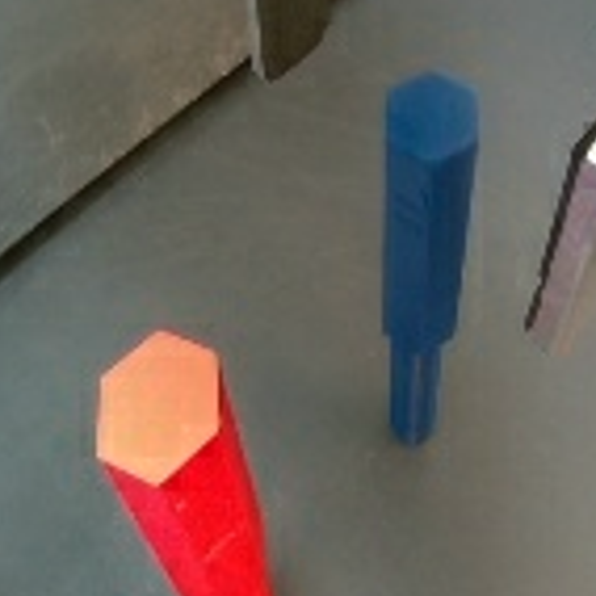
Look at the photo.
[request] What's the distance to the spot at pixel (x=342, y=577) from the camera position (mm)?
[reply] Roughly 197 millimetres
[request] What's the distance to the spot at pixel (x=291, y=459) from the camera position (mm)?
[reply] Roughly 217 millimetres
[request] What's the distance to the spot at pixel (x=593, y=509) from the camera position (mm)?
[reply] Roughly 197 millimetres
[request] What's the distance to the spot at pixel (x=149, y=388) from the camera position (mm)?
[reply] Roughly 115 millimetres
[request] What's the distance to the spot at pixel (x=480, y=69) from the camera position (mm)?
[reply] Roughly 296 millimetres
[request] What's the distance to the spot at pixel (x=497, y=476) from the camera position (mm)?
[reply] Roughly 206 millimetres
